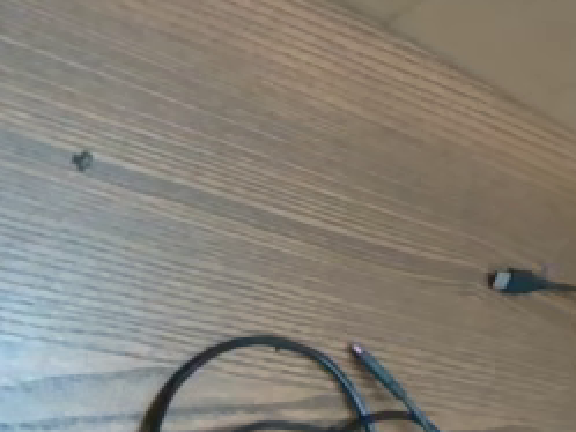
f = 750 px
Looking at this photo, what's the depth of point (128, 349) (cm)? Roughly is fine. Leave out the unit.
35
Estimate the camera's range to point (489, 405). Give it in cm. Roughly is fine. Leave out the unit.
48
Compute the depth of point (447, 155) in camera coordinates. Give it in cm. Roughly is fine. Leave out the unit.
53
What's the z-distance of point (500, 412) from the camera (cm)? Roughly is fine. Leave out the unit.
49
